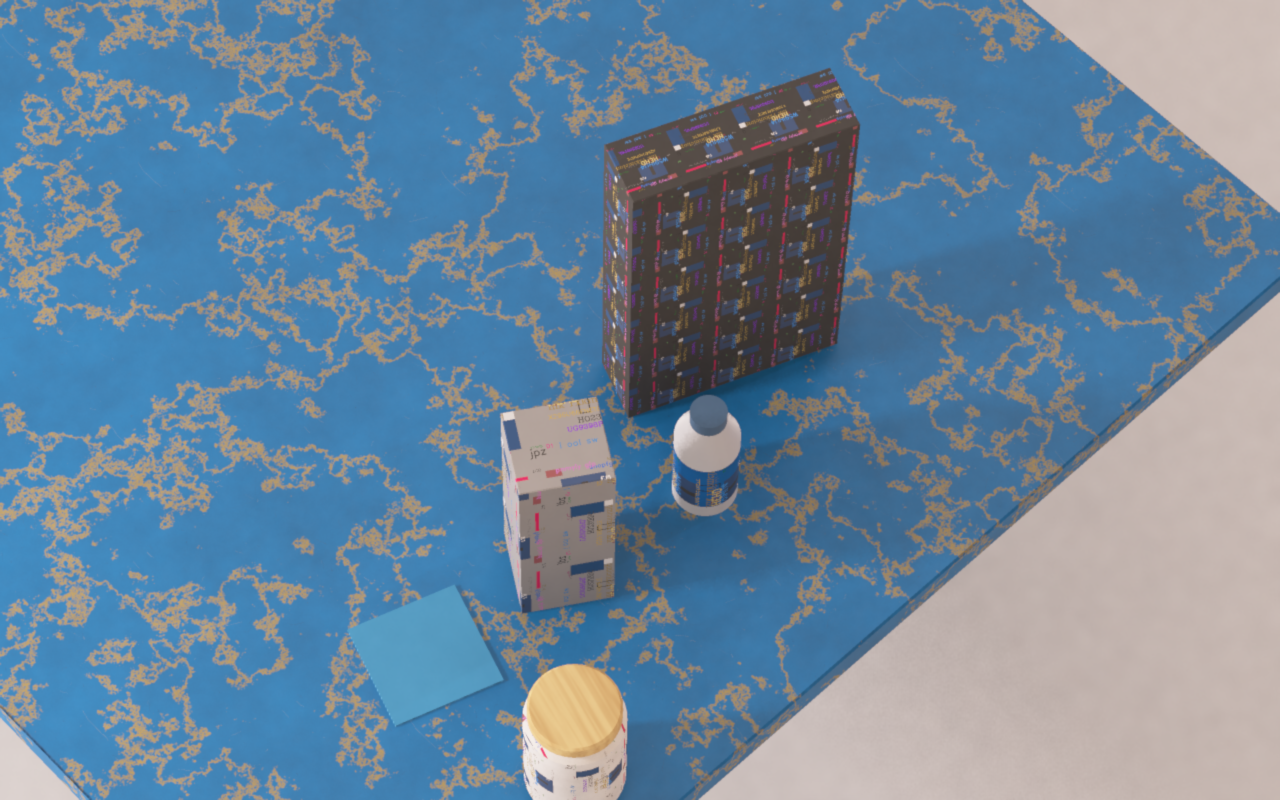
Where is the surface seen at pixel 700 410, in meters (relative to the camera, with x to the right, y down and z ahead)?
(0.047, 0.008, 3.227)

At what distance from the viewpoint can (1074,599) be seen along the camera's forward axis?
4.047 meters

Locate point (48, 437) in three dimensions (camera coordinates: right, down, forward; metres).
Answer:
(-0.482, 0.031, 3.348)

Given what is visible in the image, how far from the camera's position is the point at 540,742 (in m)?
3.091

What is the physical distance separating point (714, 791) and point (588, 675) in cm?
85.3

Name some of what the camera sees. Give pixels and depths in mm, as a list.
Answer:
- bottle [706,457]: 3242 mm
- box [559,504]: 3129 mm

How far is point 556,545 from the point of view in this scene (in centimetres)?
318.5

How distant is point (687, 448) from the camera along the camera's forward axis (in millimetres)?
3245

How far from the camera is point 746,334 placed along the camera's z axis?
3.325 meters

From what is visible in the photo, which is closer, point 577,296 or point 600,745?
point 600,745

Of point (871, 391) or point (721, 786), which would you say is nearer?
point (871, 391)

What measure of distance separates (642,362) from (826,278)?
0.163 m

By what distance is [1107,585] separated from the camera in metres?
4.055

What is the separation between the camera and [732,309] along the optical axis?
3281 mm

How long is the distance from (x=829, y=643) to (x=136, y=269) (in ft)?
2.188

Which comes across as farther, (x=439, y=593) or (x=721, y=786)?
(x=721, y=786)

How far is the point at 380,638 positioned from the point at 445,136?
48.1 centimetres

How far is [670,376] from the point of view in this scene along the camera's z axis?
333.3 centimetres
